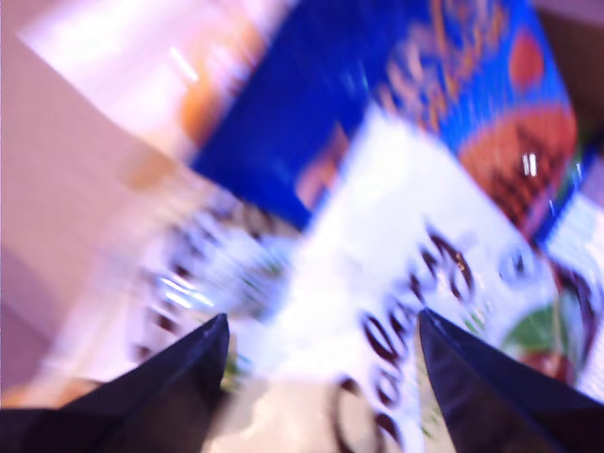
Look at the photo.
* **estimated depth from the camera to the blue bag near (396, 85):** 12 centimeters
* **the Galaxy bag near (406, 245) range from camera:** 12 centimeters
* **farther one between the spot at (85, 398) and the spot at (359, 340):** the spot at (359, 340)
